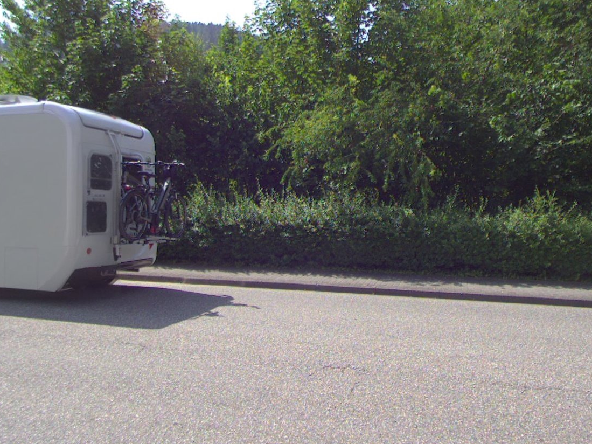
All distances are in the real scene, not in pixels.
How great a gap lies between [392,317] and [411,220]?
3827 mm

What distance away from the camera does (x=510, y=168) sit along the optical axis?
12.1 meters

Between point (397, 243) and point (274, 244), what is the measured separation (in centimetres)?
246

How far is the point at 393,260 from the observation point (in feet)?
33.5

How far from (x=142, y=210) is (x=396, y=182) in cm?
623

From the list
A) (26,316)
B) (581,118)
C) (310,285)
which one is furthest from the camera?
(581,118)

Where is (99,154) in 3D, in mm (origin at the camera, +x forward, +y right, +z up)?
(6886, -2593, 850)

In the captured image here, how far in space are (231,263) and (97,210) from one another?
4107mm

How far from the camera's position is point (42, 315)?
6417 millimetres

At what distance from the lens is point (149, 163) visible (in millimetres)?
7793

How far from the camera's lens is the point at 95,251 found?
275 inches

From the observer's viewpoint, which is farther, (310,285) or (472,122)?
(472,122)

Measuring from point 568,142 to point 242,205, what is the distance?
6809 millimetres

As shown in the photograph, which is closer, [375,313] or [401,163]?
[375,313]

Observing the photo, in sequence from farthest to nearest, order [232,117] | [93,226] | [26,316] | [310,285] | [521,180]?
1. [232,117]
2. [521,180]
3. [310,285]
4. [93,226]
5. [26,316]

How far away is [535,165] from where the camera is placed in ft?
36.2

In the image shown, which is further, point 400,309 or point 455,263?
point 455,263

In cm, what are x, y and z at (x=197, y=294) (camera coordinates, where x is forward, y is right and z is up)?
(806, -152, -107)

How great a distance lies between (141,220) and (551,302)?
5.99 meters

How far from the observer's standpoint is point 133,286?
8508 mm

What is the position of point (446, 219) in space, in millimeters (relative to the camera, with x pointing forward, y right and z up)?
(9977, 2778, 41)

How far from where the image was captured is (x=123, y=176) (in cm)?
722

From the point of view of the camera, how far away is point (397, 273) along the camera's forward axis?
962 cm
